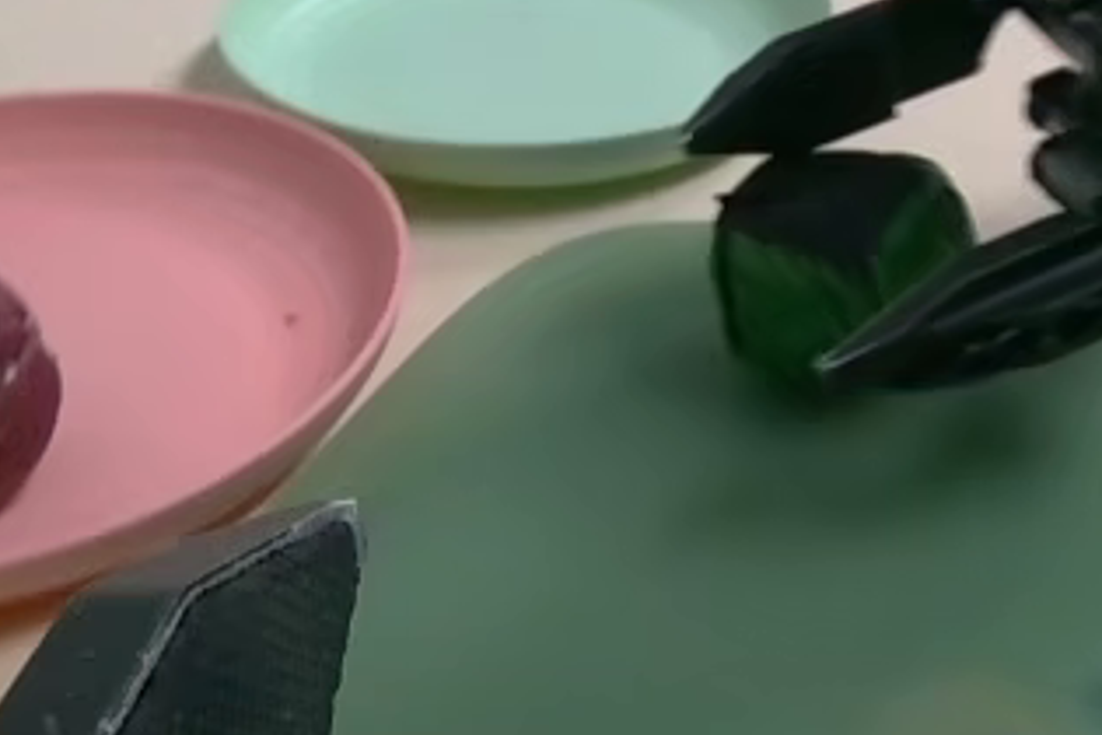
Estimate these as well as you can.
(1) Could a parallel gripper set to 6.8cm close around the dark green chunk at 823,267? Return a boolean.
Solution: true
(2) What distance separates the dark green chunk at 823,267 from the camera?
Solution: Around 28.2cm.
